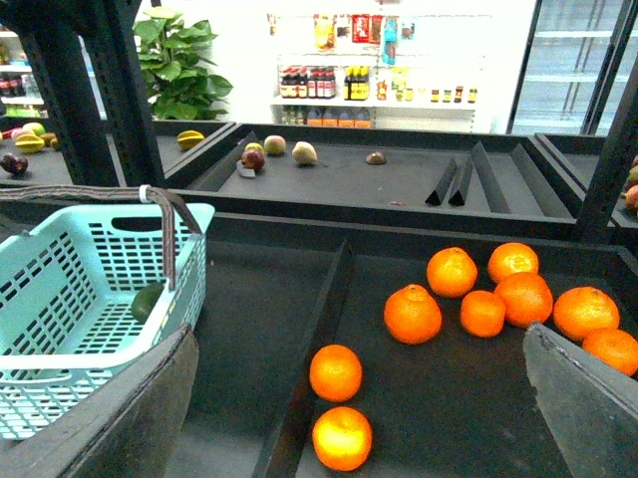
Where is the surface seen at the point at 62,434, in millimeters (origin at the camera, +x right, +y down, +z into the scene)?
(-43, 32, 65)

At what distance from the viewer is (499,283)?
0.73 metres

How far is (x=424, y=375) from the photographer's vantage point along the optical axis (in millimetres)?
614

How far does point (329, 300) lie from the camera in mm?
700

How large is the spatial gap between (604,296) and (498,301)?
163 mm

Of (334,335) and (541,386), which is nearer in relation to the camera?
(541,386)

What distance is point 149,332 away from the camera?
453 millimetres

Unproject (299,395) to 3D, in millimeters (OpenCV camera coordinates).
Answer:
(-27, 205, 533)

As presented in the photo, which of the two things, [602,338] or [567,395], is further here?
[602,338]

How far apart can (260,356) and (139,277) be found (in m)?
0.30

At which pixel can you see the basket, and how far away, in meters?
(81, 300), 0.727 meters

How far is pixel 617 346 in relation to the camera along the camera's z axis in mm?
557

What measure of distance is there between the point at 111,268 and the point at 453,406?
2.150 feet

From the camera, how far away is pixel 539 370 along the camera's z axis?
92mm

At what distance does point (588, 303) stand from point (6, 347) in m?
0.90

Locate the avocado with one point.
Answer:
(148, 302)

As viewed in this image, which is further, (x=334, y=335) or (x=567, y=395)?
(x=334, y=335)

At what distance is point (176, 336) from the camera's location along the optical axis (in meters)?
0.09

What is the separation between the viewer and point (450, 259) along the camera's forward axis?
2.449ft
